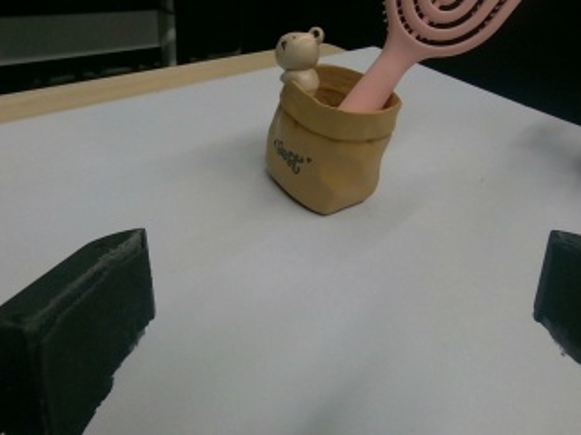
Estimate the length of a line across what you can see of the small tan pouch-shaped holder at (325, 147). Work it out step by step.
True size: about 10.4 cm
Opposite edges: (308, 207), (349, 69)
Size in the image = sqrt((349 - 308)^2 + (207 - 69)^2) = 144 px
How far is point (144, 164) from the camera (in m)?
0.28
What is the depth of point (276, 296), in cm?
21.1
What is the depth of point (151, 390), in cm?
16.2
